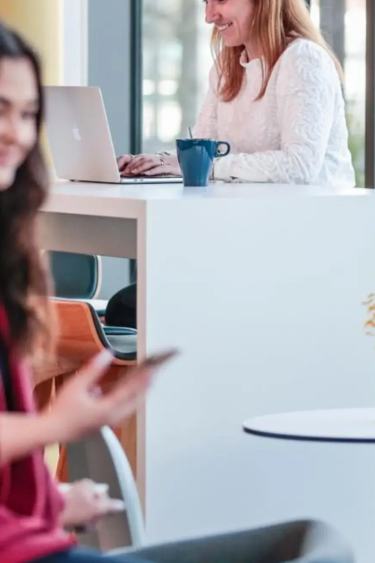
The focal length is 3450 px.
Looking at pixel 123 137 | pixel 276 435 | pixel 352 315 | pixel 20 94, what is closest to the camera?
pixel 20 94

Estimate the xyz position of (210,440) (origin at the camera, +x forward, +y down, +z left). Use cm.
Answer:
(666, 31, -5)

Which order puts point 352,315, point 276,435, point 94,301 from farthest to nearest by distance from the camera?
point 94,301
point 352,315
point 276,435

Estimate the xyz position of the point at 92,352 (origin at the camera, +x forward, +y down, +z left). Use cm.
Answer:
(744, 15, 21)

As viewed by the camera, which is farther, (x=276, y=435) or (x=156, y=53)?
(x=156, y=53)

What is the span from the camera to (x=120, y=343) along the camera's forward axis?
27.2 feet

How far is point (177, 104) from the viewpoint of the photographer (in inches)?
519

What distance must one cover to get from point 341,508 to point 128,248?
0.82m

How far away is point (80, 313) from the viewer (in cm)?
741

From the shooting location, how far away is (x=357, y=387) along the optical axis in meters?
7.05

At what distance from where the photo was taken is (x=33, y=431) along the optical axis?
3.82 m

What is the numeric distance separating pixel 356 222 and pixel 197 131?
64.7 inches

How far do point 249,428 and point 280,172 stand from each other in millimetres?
1748

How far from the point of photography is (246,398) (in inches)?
265

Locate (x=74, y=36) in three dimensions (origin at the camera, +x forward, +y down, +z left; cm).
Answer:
(1298, -92, 43)

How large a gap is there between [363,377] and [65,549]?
10.1ft

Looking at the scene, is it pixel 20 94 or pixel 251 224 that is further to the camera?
pixel 251 224

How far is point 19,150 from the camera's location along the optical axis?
13.7 feet

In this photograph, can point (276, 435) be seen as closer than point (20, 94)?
No

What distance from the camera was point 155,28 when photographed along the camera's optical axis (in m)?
13.1

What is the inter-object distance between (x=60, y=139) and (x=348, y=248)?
1.43 metres

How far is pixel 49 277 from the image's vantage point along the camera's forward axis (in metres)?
4.41

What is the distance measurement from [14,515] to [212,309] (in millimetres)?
2568
